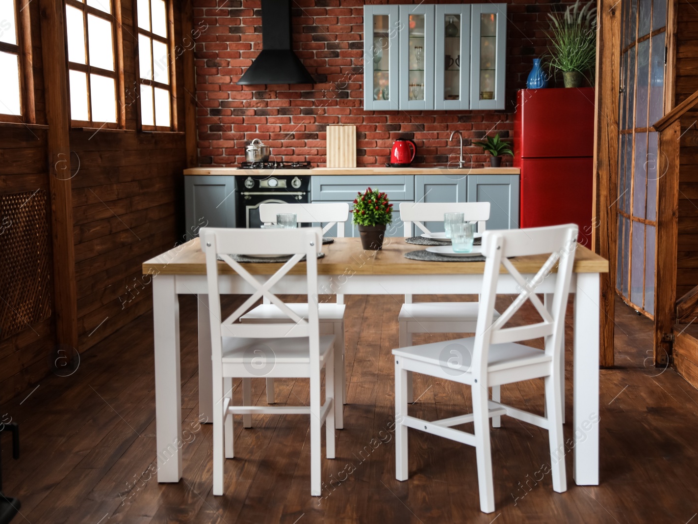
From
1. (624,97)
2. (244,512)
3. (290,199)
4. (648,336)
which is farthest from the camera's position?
(290,199)

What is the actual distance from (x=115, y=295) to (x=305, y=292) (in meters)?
2.61

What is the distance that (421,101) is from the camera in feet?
19.7

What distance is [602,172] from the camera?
143 inches

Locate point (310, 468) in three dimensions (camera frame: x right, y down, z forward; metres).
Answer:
(-0.13, 0.69, 2.49)

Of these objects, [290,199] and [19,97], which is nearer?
[19,97]

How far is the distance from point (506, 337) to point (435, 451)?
67 cm

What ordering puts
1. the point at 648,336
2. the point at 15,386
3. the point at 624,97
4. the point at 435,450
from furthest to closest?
the point at 624,97 → the point at 648,336 → the point at 15,386 → the point at 435,450

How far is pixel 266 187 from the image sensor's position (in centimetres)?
592

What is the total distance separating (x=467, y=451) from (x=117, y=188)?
2.87 metres

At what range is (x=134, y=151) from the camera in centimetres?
490

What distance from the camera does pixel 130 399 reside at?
322cm

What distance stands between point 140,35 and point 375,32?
6.26ft

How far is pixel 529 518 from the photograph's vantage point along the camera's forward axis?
212 centimetres

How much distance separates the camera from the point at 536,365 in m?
2.24

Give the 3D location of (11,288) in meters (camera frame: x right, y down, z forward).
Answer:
(-1.48, 0.11, 3.27)

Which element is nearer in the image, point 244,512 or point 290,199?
point 244,512

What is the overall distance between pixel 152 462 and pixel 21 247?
54.6 inches

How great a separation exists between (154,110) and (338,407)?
11.4 ft

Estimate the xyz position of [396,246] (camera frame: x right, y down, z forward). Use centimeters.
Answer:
(18, -6, 276)

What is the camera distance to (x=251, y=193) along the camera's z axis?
5931 mm

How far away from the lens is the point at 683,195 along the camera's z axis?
429cm

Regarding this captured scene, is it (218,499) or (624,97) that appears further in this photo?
(624,97)
